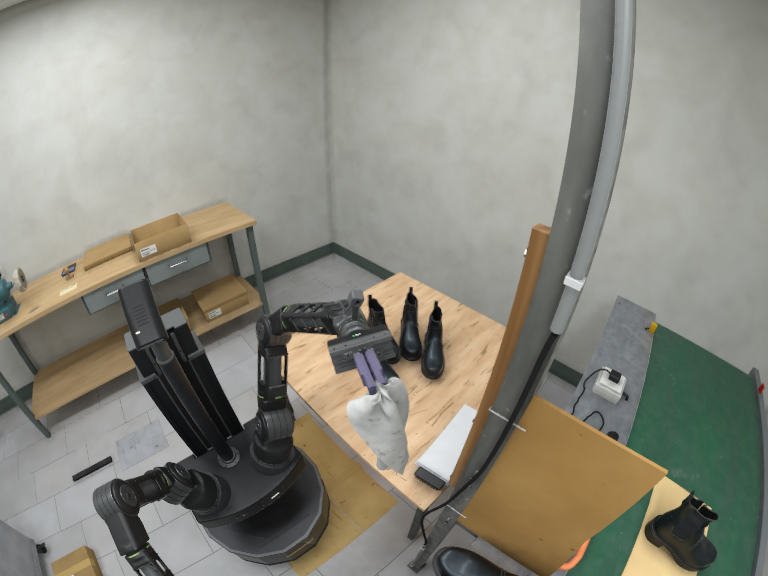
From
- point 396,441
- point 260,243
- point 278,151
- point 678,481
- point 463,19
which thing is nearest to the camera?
point 396,441

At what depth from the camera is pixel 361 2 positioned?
6.116ft

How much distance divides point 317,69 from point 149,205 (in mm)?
1762

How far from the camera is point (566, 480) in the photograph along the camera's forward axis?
33.2 centimetres

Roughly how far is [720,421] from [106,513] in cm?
182.0

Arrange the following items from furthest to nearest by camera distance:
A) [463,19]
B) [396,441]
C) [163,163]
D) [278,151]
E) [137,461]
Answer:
[278,151] > [163,163] > [463,19] > [137,461] > [396,441]

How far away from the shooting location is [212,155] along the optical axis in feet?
6.946

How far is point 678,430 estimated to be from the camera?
699 millimetres

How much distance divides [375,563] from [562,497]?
120.9 centimetres

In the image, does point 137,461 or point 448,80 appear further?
point 448,80

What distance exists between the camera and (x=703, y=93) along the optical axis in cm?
78.7

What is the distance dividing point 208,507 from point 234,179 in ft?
7.504

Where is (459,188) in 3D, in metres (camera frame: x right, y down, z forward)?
(0.493, -0.650, 2.055)

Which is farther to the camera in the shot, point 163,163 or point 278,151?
point 278,151

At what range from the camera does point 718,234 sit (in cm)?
98.3

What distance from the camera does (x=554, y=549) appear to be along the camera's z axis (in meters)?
0.392

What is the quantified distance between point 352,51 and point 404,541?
3.191 meters

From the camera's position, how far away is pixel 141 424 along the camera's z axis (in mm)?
1563

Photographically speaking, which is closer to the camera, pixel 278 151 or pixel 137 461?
pixel 137 461

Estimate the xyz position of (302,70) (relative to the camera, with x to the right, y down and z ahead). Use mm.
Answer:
(-679, -1813, 2287)

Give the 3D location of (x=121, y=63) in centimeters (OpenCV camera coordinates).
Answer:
(-170.4, -145.7, 130.2)

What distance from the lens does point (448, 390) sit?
48.07 inches

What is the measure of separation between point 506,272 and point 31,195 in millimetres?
3232
